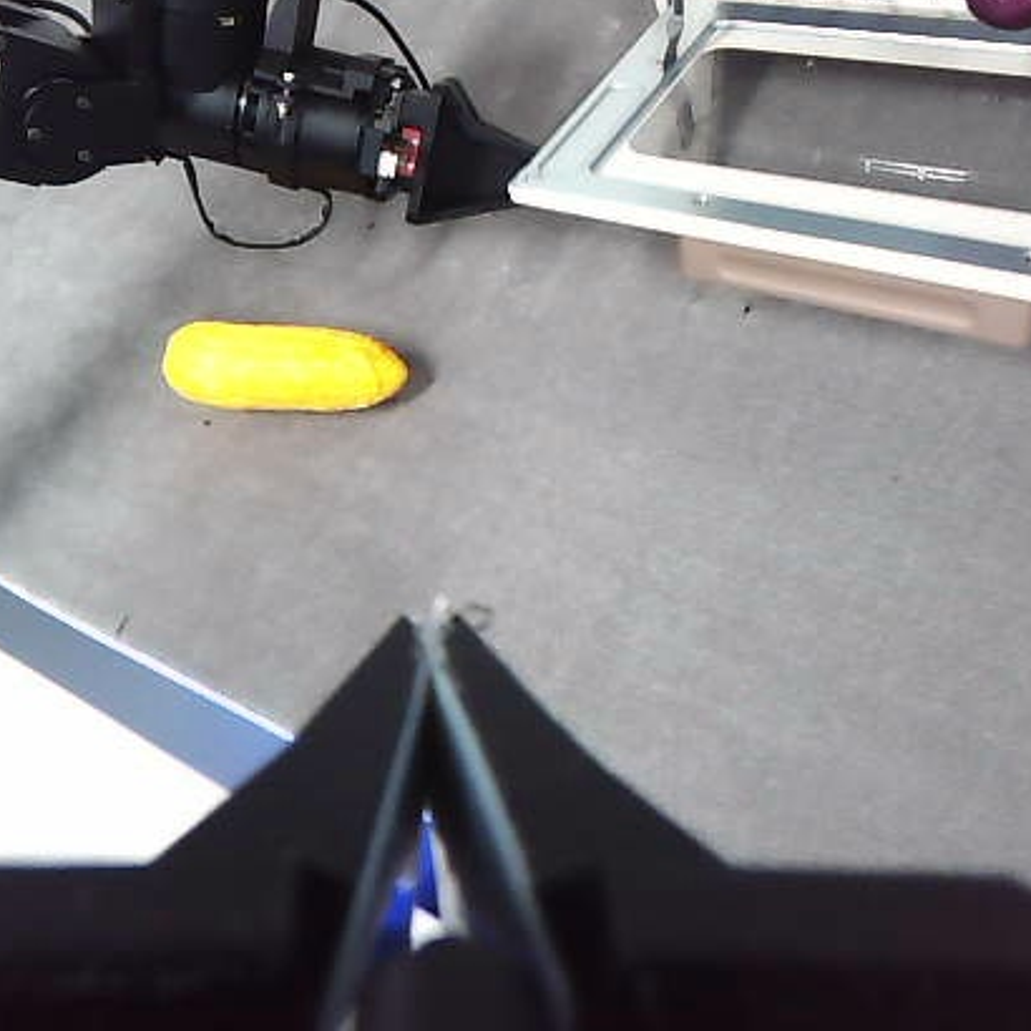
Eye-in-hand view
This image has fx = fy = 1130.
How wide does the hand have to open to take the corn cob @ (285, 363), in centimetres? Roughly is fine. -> 4 centimetres
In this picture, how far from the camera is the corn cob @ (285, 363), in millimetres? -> 536 millimetres
